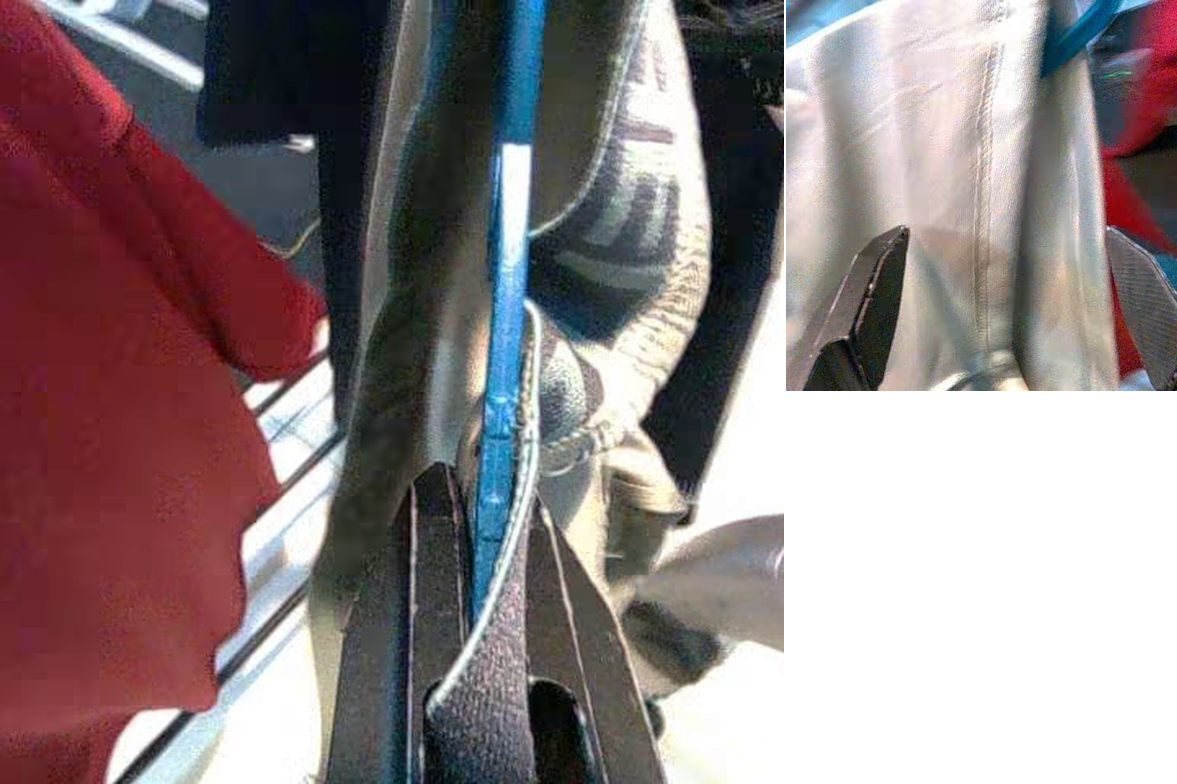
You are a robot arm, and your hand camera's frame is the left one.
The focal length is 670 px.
If you stretched a string from the surface at (510, 78) straight to the surface at (633, 691), how long would it be?
A: 11.9 centimetres
B: 7.2 centimetres
C: 4.4 centimetres
=> B
Length of the straight line joining the surface at (513, 374) and the surface at (432, 388)?
A: 5.9 centimetres
B: 3.8 centimetres
=> A
Say whether the surface at (513, 374) sits closer to the lens than the surface at (439, 99) does.
A: Yes
B: No
=> A
The surface at (511, 267) — depth?
A: 2.1 centimetres
B: 8.0 centimetres
C: 4.1 centimetres
=> B
